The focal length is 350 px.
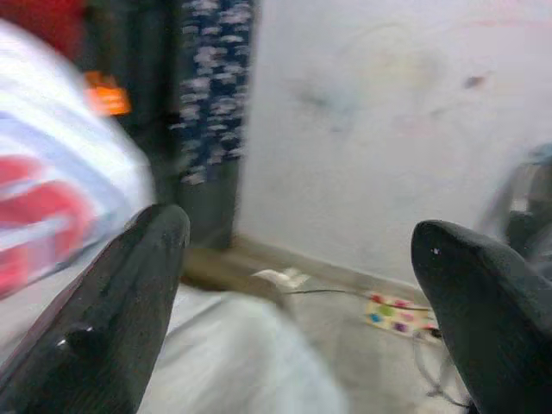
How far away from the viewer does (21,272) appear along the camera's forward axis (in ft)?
0.58

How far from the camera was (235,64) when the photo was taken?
97.5cm

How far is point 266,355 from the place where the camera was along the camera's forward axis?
210mm

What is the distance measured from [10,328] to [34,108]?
6.12 inches

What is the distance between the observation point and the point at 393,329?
122.2 cm

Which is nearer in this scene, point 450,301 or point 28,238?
point 450,301

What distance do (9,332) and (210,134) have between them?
804 mm

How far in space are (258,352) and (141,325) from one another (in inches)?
6.05

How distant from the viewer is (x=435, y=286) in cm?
9.1

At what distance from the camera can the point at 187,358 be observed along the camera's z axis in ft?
0.60

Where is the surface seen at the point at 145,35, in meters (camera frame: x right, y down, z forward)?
(-0.306, -0.390, 0.792)

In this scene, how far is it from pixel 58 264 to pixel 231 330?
104 millimetres

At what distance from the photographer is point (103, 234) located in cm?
23.7

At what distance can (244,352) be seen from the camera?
0.667 ft

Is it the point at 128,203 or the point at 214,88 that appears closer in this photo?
the point at 128,203

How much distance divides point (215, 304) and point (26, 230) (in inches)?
4.50

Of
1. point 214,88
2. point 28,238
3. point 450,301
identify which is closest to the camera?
point 450,301

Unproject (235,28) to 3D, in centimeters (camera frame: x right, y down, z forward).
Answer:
(-12.1, -47.9, 93.3)

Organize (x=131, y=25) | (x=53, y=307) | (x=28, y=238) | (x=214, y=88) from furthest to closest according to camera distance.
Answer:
1. (x=214, y=88)
2. (x=131, y=25)
3. (x=28, y=238)
4. (x=53, y=307)

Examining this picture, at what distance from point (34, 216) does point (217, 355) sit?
4.89 inches

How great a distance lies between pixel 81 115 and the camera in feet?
0.91

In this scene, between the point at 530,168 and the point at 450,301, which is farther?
the point at 530,168

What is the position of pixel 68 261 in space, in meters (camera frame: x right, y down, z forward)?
(-0.118, 0.030, 0.195)
